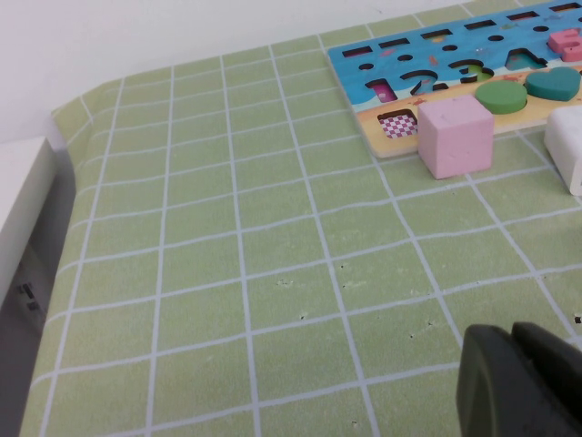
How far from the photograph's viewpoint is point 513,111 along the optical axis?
38.7 cm

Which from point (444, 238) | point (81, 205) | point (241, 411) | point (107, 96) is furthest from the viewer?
point (107, 96)

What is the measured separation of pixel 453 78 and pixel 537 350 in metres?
0.372

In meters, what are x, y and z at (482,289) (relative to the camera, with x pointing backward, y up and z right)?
(-0.278, -0.033, 0.094)

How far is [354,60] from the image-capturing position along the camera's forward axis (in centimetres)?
49.4

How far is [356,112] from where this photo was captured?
0.422 m

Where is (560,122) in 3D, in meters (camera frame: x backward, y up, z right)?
(-0.331, 0.060, 0.159)

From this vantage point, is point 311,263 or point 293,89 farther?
point 293,89

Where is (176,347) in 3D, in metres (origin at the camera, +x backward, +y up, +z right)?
(-0.279, -0.062, -0.058)

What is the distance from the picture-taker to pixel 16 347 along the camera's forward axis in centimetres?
59.1

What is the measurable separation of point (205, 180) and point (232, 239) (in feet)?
0.246

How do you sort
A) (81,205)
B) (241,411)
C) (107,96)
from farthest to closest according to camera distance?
(107,96)
(81,205)
(241,411)

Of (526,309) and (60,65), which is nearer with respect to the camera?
(526,309)

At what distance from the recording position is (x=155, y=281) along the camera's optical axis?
1.051 feet

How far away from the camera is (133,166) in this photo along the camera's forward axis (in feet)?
1.410

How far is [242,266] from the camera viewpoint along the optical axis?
0.319 metres

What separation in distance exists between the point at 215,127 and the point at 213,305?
201 mm

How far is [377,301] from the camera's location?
0.923ft

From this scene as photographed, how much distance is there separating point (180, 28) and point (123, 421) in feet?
1.426

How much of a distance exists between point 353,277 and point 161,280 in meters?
0.111

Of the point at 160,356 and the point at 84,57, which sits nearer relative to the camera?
the point at 160,356

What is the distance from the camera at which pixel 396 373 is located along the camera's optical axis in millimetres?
247

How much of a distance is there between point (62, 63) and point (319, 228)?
38.7cm
